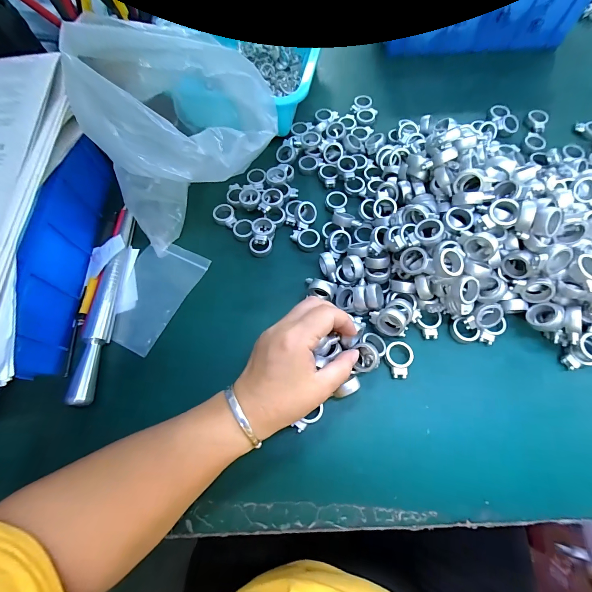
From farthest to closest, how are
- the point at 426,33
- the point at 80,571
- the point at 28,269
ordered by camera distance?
the point at 426,33, the point at 28,269, the point at 80,571

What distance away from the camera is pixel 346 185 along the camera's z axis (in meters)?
0.383

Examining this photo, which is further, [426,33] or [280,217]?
[426,33]

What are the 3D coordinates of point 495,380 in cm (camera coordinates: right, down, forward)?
(19.0, 8.0, 29.5)

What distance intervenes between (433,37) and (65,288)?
2.017 ft

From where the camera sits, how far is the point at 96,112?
24.5cm

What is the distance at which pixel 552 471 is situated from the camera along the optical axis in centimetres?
26.3

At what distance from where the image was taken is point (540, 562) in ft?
2.012

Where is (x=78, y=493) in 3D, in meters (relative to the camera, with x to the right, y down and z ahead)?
(-0.148, 0.134, 0.210)

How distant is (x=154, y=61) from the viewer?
0.271 m

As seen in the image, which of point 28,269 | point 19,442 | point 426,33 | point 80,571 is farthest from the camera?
point 426,33

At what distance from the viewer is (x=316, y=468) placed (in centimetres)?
26.8

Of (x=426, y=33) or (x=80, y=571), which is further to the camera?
(x=426, y=33)

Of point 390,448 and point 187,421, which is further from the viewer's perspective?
point 390,448

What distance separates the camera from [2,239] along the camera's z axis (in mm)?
238

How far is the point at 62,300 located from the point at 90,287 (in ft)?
0.106

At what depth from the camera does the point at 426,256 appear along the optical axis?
0.948ft

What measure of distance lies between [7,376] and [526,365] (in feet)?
1.426

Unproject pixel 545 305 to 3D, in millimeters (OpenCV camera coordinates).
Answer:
(235, 9, 291)

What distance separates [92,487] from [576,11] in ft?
2.655

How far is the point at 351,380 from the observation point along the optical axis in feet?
0.909

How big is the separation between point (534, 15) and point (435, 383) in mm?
553

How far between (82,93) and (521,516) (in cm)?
48.3
